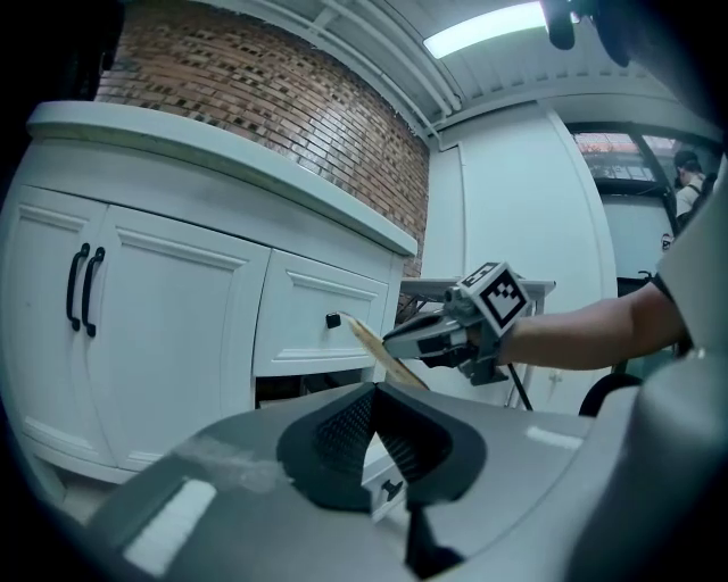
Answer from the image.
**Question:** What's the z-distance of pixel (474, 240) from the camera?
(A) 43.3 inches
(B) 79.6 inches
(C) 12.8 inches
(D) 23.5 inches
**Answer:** A

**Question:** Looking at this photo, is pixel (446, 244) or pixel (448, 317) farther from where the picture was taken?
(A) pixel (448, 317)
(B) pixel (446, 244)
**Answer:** B

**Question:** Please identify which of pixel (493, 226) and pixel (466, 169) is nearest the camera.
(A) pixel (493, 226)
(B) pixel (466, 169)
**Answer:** A

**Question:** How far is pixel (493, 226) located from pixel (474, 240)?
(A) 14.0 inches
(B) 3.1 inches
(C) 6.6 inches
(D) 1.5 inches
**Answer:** C

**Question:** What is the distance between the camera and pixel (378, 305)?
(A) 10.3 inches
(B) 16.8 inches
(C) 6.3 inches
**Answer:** B

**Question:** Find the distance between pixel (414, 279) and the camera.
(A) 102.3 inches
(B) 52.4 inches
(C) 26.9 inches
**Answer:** C

